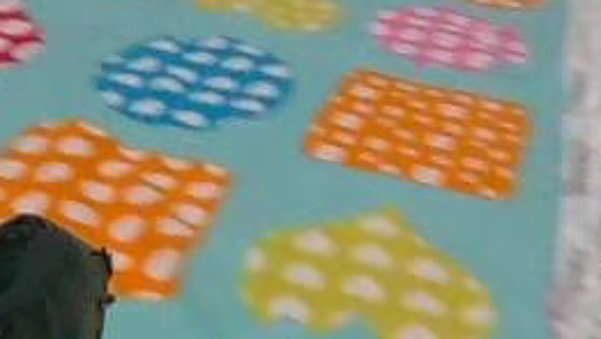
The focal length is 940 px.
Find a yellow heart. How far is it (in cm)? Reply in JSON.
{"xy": [369, 266], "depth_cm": 48.1}
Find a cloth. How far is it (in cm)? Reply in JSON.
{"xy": [323, 208], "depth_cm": 52.1}
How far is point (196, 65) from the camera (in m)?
0.65
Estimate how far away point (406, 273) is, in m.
0.48
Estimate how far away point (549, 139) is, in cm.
63.3
